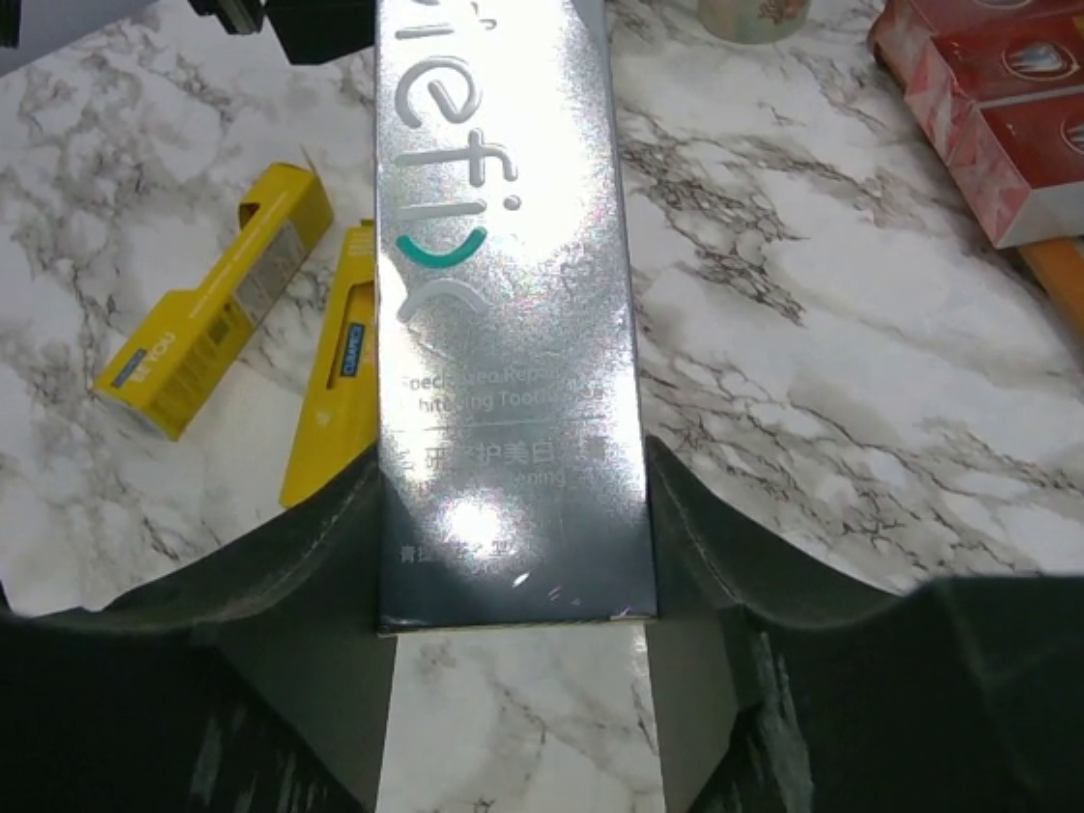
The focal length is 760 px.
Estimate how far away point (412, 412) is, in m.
0.122
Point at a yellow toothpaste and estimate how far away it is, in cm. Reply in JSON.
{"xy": [165, 373], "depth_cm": 35.8}
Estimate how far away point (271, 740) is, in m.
0.072
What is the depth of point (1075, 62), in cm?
37.5
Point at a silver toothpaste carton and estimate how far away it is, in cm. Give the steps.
Pixel: (513, 437)
Edge pixels: (379, 258), (626, 255)
Size in the image = √((626 - 379)² + (258 - 255)²) = 247 px
True size ≈ 4.2 cm
Depth = focal length · true size / size in the image = 760 · 4.2 / 247 = 12.9 cm
